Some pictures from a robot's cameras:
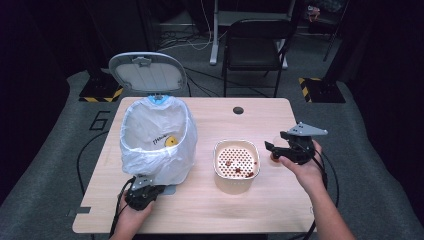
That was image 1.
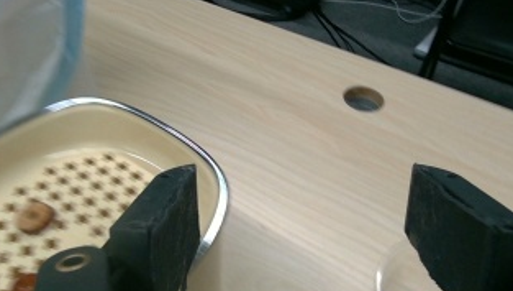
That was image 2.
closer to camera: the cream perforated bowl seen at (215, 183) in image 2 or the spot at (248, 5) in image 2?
cream perforated bowl seen at (215, 183) in image 2

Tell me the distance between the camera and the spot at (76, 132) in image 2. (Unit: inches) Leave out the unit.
9

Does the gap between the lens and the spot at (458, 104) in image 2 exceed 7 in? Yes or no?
yes

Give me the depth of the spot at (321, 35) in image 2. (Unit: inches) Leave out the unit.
69

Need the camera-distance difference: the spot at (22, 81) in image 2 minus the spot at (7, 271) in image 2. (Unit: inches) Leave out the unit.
4

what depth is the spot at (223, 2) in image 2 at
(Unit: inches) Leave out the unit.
75

